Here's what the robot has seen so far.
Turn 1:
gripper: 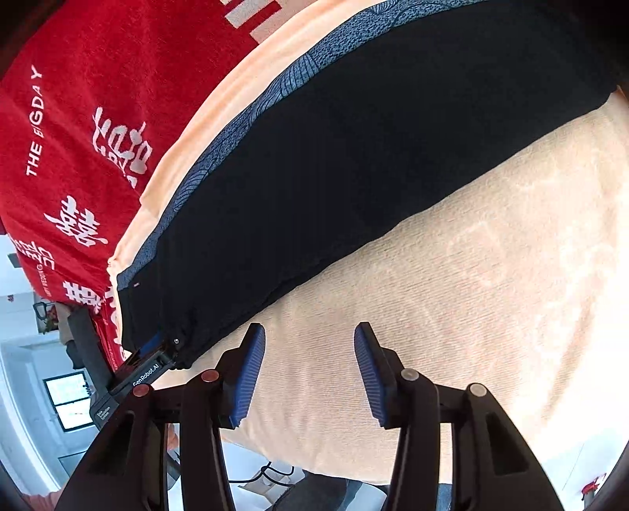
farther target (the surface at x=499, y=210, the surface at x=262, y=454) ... the surface at x=262, y=454
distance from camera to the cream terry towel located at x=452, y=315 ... 10 cm
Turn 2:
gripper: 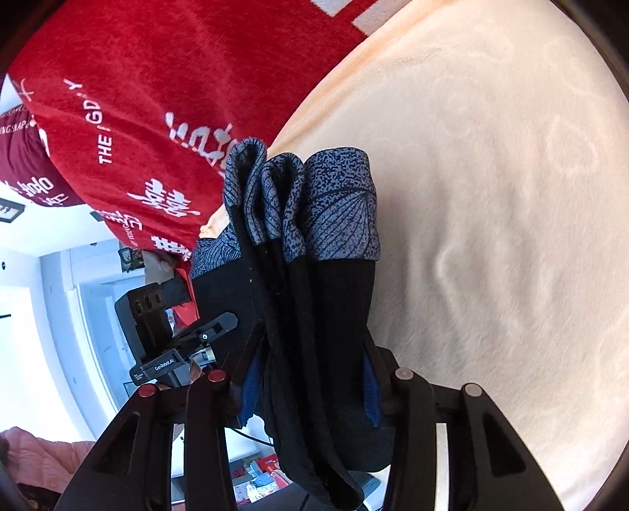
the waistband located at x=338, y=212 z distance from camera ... 10 cm
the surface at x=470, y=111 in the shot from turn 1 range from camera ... 9 cm
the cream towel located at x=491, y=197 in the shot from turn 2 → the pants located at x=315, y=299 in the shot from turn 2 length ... 11 cm
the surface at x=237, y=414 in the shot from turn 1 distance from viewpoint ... 7 cm
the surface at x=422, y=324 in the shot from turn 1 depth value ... 11 cm
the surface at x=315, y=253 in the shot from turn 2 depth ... 10 cm
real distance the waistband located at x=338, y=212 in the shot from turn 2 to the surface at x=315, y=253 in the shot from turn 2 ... 2 cm
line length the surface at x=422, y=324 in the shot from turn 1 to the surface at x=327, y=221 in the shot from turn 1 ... 8 cm
